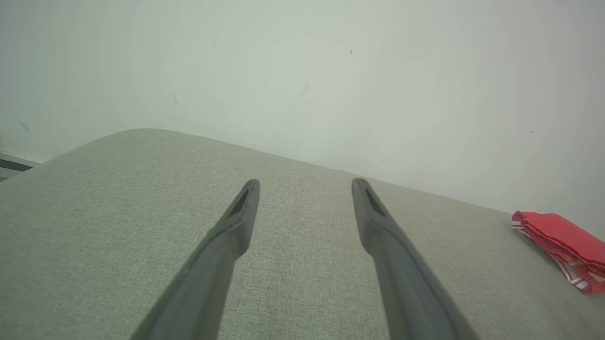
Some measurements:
Okay, how far behind pixel (435,265) does pixel (537,108) sit? Answer in m. Answer in JSON. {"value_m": 0.304}
From pixel (537,108), how far is pixel (195,277)? Answer in m. Answer in JSON. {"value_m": 0.883}
Measure how far pixel (435,265) and pixel (345,174) are from each other. Answer in m. Answer in JSON. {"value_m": 0.237}
From this vantage point, how far off is pixel (240,237)? Answer in m. Answer in JSON. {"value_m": 0.085}
In this picture, how far from the camera is pixel (375,306)? Answer in m. Answer in JSON. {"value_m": 0.222}
What's the camera depth reading for pixel (456,60)? Answer in m. Answer in JSON. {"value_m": 0.548}
Checking: how far is pixel (195,277) from my camera right now? Answer in m. Answer in JSON. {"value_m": 0.065}
From the camera, how far is pixel (345,174)? Answer in m. Answer in JSON. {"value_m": 0.476}
